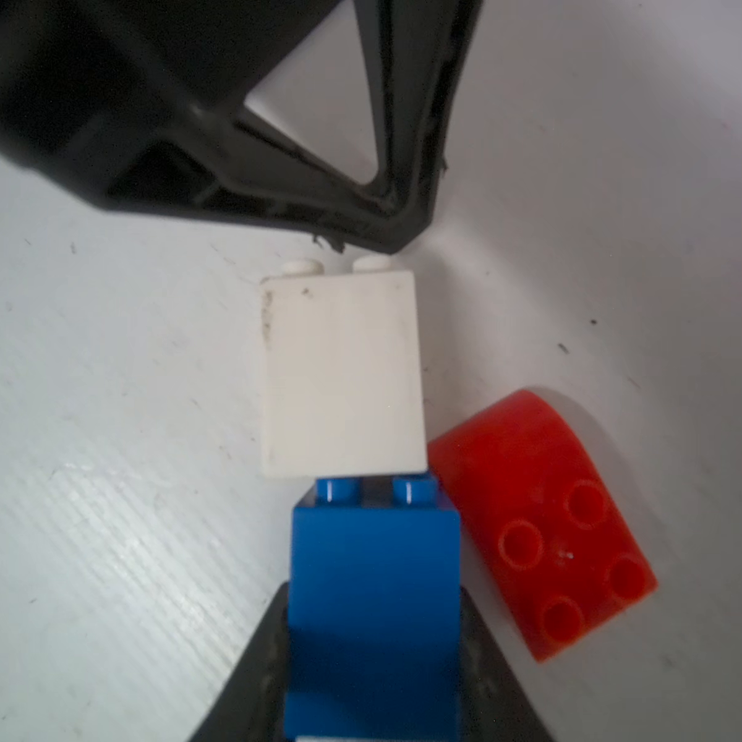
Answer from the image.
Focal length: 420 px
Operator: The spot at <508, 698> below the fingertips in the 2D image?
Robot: Yes.
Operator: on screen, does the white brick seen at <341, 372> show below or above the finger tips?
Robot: The white brick seen at <341, 372> appears above the finger tips in the photo.
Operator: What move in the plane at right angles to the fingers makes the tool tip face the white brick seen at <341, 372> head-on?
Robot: 0.006 meters left and 0.047 meters up in the gripper's own frame.
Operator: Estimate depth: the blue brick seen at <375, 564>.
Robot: Estimated at 0.081 meters.
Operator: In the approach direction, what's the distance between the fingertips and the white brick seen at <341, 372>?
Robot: Something like 0.017 meters.
